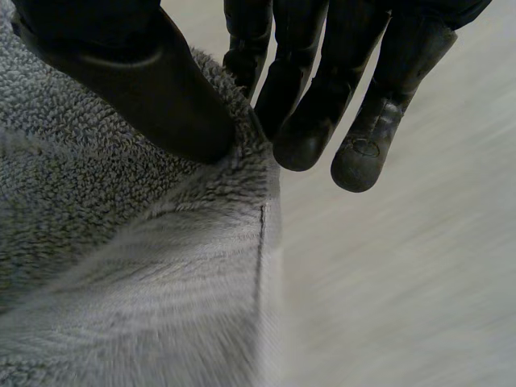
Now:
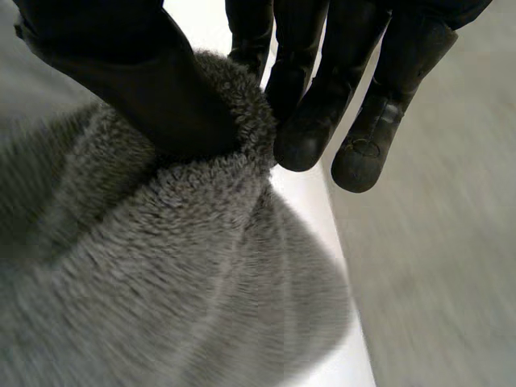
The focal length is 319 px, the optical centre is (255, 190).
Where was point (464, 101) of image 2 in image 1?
out of view
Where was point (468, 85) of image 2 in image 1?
out of view
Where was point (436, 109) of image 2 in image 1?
out of view
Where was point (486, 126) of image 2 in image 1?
out of view
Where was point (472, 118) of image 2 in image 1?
out of view
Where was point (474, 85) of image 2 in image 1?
out of view
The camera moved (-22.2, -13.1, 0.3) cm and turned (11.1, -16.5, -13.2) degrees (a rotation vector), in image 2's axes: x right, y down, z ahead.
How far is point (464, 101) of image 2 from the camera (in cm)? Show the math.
In image 1: out of view, so can't triangulate
Estimated depth ≈ 67.7 cm
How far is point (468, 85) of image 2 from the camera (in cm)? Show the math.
In image 1: out of view, so can't triangulate
Estimated depth ≈ 68.6 cm
